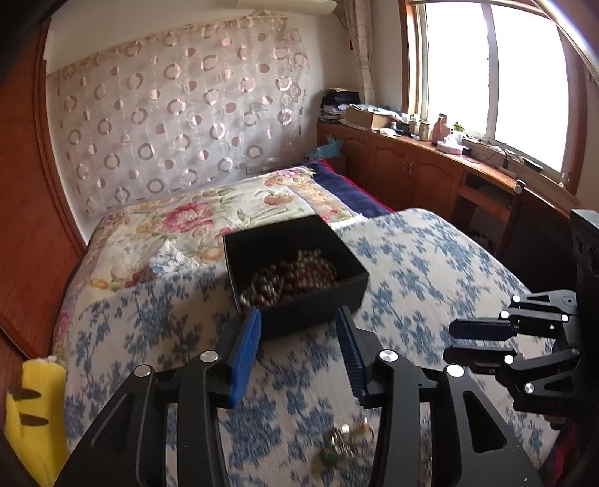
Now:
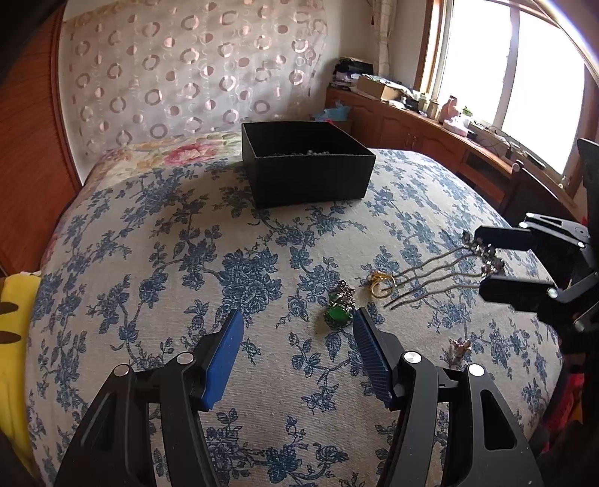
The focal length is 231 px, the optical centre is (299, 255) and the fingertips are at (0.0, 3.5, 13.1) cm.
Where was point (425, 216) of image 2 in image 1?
[426, 314]
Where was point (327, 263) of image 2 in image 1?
[322, 404]
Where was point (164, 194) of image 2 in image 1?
[159, 320]
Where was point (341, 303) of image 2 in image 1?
[334, 447]
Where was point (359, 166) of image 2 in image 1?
[350, 289]
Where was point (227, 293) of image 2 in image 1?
[234, 441]
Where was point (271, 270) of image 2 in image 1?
[270, 418]
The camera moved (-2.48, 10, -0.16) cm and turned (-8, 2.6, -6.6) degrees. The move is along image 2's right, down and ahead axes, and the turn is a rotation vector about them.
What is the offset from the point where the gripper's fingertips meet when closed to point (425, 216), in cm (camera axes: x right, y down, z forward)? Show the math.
In image 1: (426, 314)
Lens distortion: too large to triangulate
Depth by eye ≈ 25.4 cm
Right of the camera ≈ 15.7 cm
Down from the camera ≈ -4.8 cm
Offset = (right, down, depth) - fingertips = (15.7, -4.8, 25.4) - (0.0, 3.5, 13.1) = (15.7, -8.3, 12.3) cm
Would closing now pinch that exact spot? no
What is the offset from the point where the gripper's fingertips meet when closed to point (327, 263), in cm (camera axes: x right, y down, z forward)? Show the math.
In image 1: (322, 404)
Lens distortion: too large to triangulate
Depth by eye ≈ 18.8 cm
Right of the camera = (x - centre x) * depth / focal length = (327 - 299) * 18.8 / 231 = 2.3 cm
Down from the camera = (y - centre y) * depth / focal length = (263 - 255) * 18.8 / 231 = 0.7 cm
Offset = (right, down, depth) - fingertips = (2.3, 0.7, 18.8) - (0.0, 3.5, 13.1) = (2.3, -2.8, 5.7) cm
Would closing now pinch that exact spot? no
